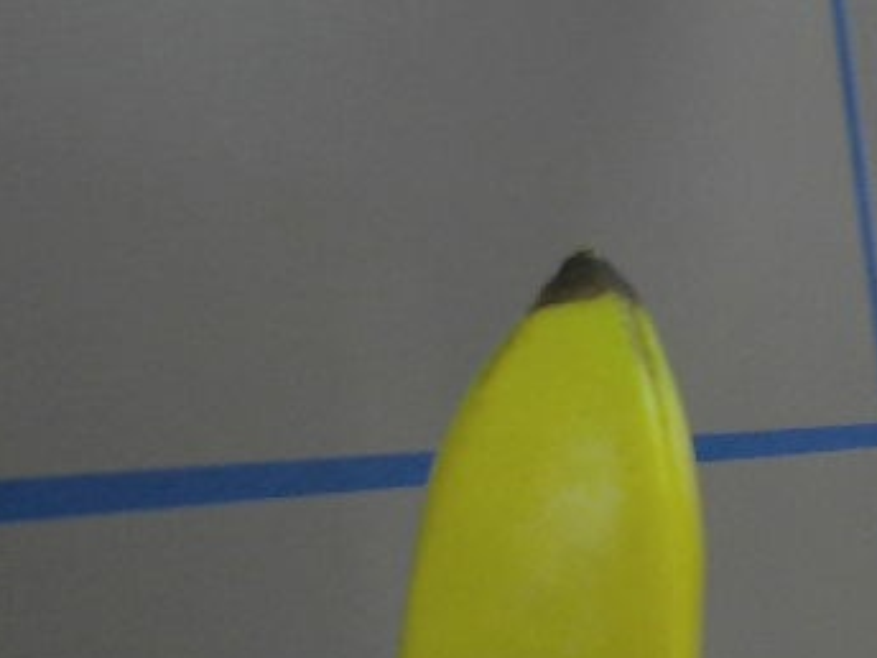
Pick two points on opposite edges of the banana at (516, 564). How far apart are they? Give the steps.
True size ≈ 3.3 cm
Edge pixels: (416, 561), (701, 572)
Size in the image = √((701 − 416)² + (572 − 561)²) = 285 px
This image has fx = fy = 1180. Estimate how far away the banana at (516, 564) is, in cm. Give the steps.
Depth = focal length × true size / size in the image = 1180 × 3.3 / 285 = 13.7 cm
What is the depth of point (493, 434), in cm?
14.2
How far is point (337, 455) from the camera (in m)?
0.328
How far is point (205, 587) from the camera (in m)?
0.298
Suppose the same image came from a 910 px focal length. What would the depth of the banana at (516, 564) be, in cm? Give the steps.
Depth = focal length × true size / size in the image = 910 × 3.3 / 285 = 10.5 cm
